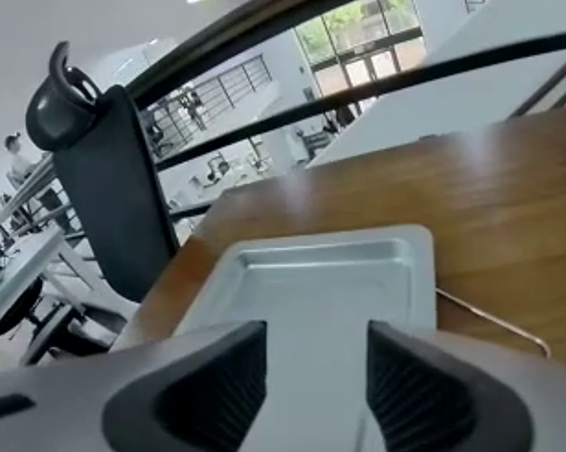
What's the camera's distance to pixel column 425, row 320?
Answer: Around 17.0 centimeters.
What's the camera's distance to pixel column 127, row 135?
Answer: Around 44.8 centimeters.
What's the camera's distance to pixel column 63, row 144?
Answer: Around 59.4 centimeters.
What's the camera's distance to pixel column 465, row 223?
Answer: Around 21.6 centimeters.
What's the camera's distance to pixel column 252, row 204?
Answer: Around 43.8 centimeters.
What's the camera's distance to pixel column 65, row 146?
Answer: Around 60.0 centimeters.
